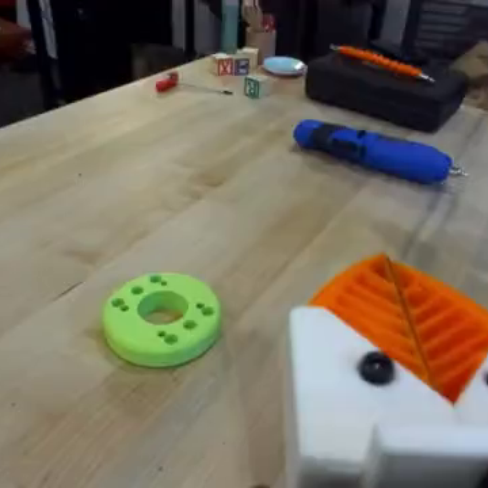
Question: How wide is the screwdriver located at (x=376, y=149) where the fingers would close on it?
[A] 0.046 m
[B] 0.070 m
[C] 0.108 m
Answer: A

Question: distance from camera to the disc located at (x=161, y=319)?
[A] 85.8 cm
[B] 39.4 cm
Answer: B

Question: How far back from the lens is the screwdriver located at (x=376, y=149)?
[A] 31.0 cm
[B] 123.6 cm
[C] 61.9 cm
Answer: C

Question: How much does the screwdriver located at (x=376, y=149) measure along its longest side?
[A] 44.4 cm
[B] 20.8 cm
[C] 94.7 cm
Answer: B

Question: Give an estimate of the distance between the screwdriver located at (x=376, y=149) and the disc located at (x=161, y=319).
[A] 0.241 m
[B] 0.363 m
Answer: B

